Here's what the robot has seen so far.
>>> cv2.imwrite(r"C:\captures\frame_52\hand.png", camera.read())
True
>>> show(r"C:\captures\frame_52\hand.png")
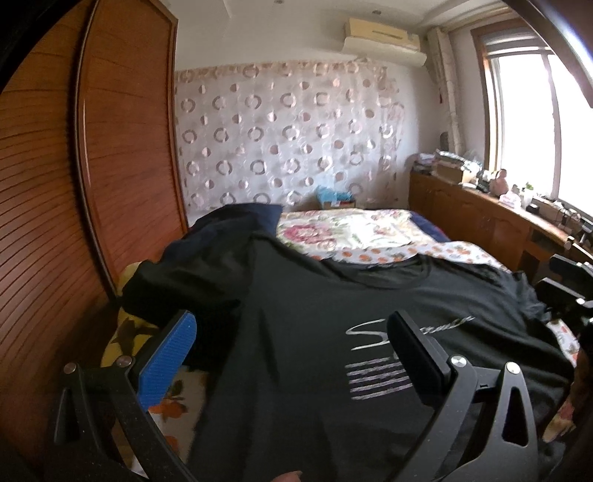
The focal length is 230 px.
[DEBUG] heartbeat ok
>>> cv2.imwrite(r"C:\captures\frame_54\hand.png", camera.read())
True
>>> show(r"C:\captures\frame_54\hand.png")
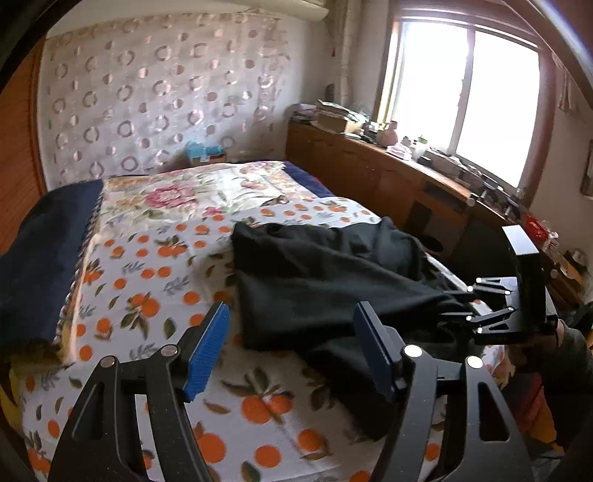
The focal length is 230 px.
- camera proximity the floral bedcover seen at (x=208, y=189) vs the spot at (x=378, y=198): floral bedcover seen at (x=208, y=189)
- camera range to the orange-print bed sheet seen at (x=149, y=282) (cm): 23.9
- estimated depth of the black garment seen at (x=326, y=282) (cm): 24.6
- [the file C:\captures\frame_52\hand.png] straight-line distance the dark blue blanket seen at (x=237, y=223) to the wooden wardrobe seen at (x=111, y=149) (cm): 60.5
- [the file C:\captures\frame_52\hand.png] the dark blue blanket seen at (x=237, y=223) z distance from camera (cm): 35.7
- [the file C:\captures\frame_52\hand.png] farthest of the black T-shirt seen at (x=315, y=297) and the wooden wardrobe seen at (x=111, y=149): wooden wardrobe
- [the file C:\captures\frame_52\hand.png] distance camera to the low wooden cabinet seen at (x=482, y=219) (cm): 115.3
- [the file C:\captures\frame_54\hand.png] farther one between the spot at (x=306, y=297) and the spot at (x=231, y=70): spot at (x=231, y=70)
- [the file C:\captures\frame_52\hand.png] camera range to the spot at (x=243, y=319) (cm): 22.0
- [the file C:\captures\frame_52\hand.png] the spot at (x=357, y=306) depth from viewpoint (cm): 29.2
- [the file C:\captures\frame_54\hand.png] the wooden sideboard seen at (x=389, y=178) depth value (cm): 132.1
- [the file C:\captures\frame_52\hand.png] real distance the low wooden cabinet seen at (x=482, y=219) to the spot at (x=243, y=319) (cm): 167.5
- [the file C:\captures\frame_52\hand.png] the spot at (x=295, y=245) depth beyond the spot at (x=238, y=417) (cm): 89.1
